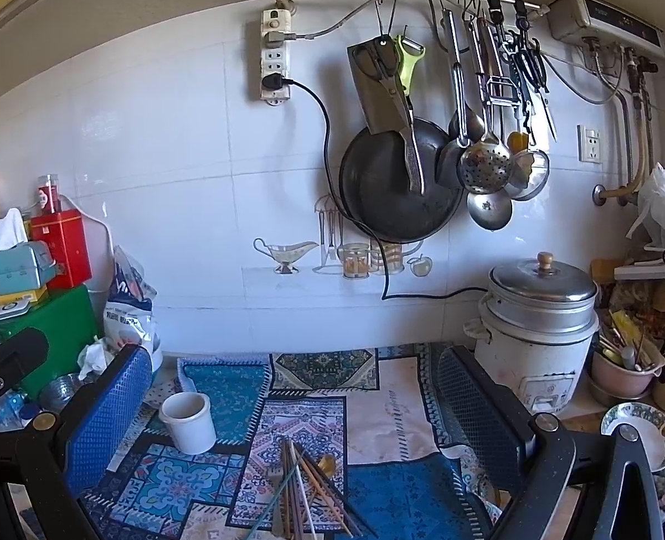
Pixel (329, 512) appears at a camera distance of 42 cm.
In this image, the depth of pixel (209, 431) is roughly 53 cm.
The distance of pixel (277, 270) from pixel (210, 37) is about 53 cm.
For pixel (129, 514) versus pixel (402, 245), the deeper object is pixel (402, 245).
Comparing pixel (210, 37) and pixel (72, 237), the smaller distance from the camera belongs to pixel (210, 37).
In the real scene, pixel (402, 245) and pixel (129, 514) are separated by 71 cm, point to point.
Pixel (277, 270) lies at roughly 72 cm from the camera.
